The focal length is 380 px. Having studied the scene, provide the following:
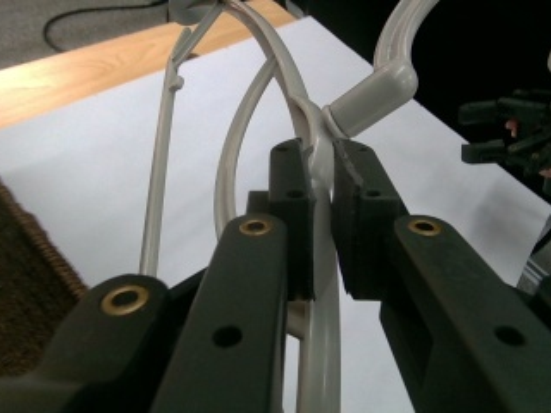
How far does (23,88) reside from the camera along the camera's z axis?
0.436 m

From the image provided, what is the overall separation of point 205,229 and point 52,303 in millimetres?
137

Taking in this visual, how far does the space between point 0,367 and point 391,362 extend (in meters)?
0.310

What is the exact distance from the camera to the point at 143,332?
0.057m

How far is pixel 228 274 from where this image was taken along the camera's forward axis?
0.065 m

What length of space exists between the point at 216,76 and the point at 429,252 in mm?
475

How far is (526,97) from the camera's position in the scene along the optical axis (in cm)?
40.4

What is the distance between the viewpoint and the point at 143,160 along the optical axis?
1.294ft

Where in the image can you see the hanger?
[312,147]

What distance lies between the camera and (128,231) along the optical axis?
0.350 metres

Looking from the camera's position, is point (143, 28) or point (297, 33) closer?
point (297, 33)

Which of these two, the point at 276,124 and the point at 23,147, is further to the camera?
the point at 276,124

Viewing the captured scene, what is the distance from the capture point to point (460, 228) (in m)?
0.462

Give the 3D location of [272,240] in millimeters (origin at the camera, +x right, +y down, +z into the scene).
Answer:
(0, 7, 74)

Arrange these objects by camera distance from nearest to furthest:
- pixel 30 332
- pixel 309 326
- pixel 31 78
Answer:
pixel 309 326 → pixel 30 332 → pixel 31 78

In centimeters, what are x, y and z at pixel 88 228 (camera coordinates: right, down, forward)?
(-16.5, 1.9, 34.2)

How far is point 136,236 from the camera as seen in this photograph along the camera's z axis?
0.349m

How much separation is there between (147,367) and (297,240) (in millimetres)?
40
